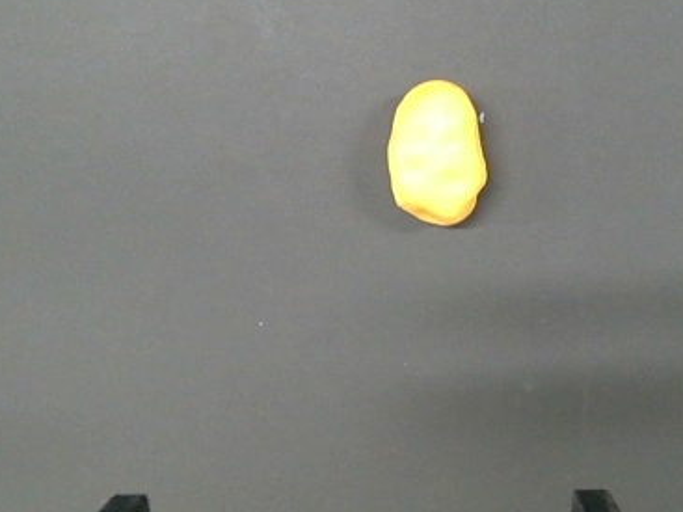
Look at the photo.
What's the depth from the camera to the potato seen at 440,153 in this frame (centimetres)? 45.6 centimetres.
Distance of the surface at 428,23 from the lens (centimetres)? 48.8 centimetres.
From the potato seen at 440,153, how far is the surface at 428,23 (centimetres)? 9.9 centimetres.
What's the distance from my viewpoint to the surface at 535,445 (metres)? 0.534 metres.
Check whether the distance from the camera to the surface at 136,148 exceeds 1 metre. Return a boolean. False
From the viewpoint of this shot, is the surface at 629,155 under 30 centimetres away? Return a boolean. False
